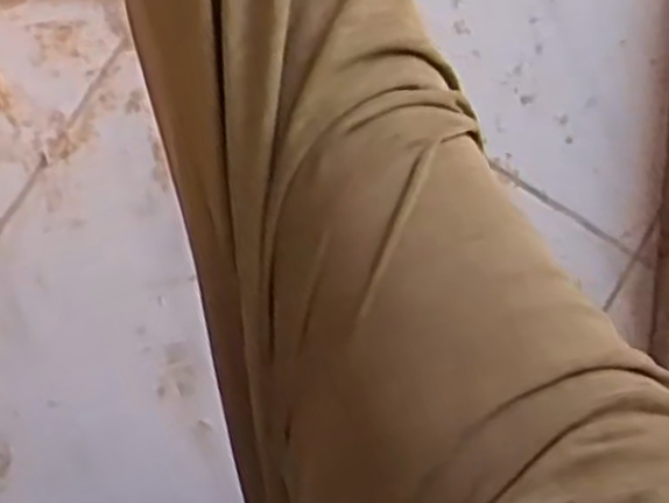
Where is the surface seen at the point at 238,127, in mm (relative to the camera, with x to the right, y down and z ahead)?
(-30, -39, 294)

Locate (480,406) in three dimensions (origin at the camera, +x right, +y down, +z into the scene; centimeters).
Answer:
(3.8, 3.9, 23.7)

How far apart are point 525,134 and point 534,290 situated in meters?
0.454

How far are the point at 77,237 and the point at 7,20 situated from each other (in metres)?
0.166

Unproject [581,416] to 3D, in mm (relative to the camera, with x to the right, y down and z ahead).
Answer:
(63, 42, 234)

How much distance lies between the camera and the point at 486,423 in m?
0.235

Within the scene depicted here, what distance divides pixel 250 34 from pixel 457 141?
0.075 m

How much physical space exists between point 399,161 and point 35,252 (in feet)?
1.519

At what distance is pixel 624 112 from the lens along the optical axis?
2.252 ft

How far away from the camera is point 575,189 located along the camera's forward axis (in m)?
0.683

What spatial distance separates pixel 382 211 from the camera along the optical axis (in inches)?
10.38

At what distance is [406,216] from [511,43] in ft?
1.539

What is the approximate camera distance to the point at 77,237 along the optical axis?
67.0 cm

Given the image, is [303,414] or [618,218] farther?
[618,218]

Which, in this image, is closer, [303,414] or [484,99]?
[303,414]

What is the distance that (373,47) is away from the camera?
0.299 m

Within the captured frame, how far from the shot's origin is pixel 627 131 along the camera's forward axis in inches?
27.06

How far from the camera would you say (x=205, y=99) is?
0.302 meters

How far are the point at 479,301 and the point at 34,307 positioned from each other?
493mm

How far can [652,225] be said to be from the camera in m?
0.681
